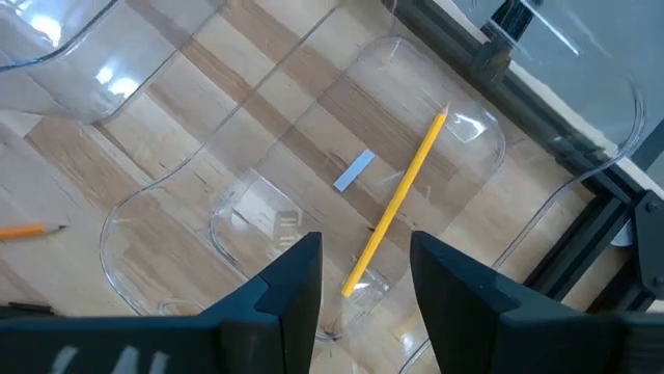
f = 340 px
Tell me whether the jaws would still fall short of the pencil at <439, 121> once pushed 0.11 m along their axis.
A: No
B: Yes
B: Yes
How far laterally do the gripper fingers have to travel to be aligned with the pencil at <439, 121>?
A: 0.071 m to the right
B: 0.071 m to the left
A: 0.071 m to the right
